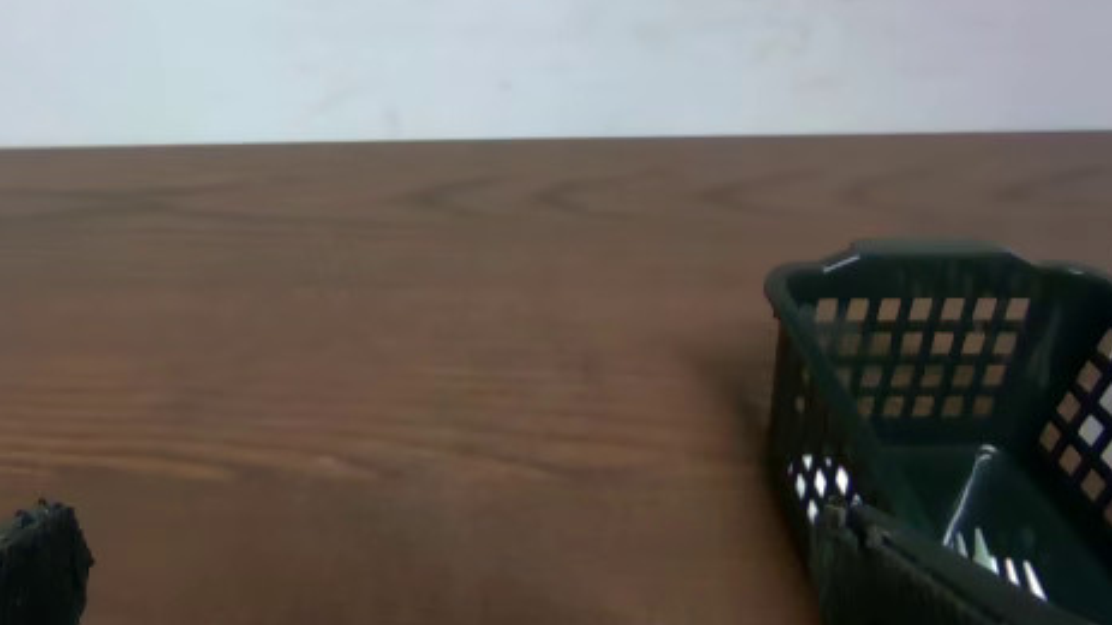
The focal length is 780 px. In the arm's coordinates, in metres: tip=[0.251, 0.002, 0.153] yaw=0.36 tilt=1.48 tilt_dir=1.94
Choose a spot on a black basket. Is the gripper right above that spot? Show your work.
Black basket: at (988, 409)
Spot straight below the gripper: below the image
Offset right in the image ≈ 0.217 m
Offset up in the image ≈ 0.175 m
Image right, in the arm's axes = (cos(yaw), sin(yaw)) = (cos(0.36), sin(0.36)) = (0.936, 0.352)
Image up, in the arm's axes = (-sin(yaw), cos(yaw)) = (-0.352, 0.936)
Move = offset right · image right + offset up · image up = 0.217 · (0.936, 0.352) + 0.175 · (-0.352, 0.936) = (0.142, 0.240) m
Goal = tip + move = (0.251, 0.002) + (0.142, 0.240) = (0.393, 0.242) m
Length of the move = √(0.142² + 0.240²) = 0.279 m
Lined up (within 0.02 m)? 0.279 ≥ 0.02, so no
